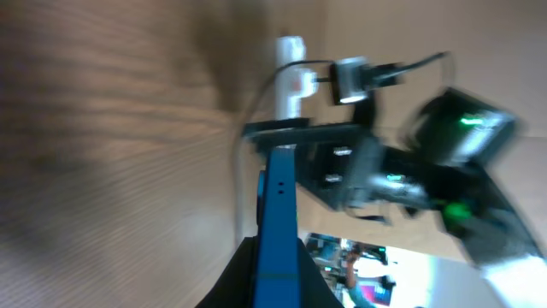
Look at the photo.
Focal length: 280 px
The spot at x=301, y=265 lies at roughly 3 inches from the camera.
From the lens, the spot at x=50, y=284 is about 6 inches away.
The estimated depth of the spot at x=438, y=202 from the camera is 11 inches.
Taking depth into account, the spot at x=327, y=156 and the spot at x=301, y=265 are 6 inches apart.
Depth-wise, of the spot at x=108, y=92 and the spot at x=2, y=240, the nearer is the spot at x=2, y=240.
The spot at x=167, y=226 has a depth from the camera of 10 inches.
